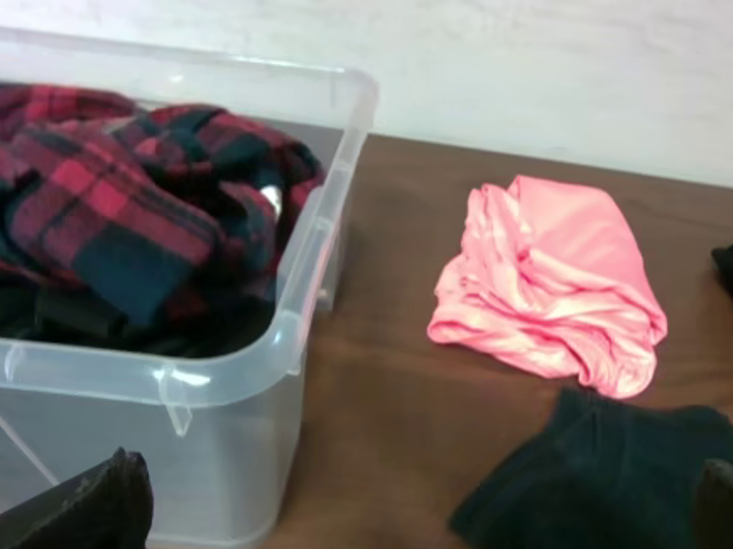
Question: How far are the pincers' tips from the plaid shirt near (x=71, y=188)? No need to be exact.
Answer: About 0.20 m.

Question: Quick check: fingertips to the container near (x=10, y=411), along the approach axis, how far? No need to be exact.
Answer: Roughly 0.07 m ahead of the tips.

Question: How far do the fingertips need to slide left or right to match up with the pink garment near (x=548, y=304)? No need to be exact.
Answer: Something like 0.08 m to the right.

